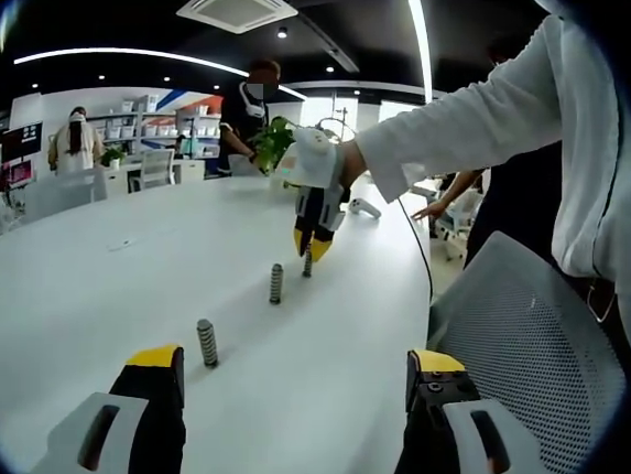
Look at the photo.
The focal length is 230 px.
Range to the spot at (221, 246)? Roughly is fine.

46 centimetres

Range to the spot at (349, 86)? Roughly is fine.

438 centimetres

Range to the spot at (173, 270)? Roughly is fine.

34 centimetres

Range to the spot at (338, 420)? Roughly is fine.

16 centimetres

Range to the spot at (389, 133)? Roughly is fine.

31 centimetres

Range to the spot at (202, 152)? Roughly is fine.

390 centimetres

